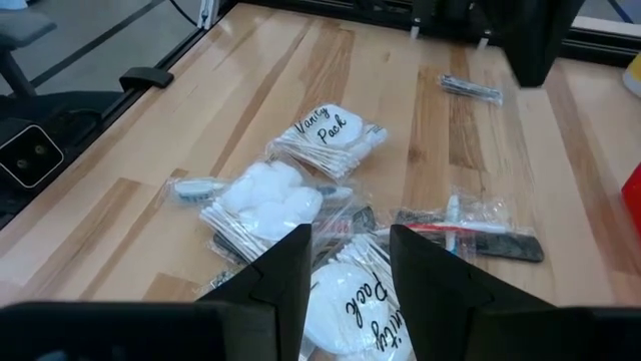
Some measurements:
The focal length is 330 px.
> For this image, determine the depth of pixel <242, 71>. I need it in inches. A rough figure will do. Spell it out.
seventeen inches
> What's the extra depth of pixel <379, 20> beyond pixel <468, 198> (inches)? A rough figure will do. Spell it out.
nine inches
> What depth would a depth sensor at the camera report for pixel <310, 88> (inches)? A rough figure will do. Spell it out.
sixteen inches
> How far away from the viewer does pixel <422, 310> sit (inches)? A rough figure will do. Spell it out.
three inches
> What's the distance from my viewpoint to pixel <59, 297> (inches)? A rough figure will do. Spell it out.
nine inches
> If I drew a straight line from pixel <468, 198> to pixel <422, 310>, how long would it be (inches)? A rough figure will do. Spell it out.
ten inches
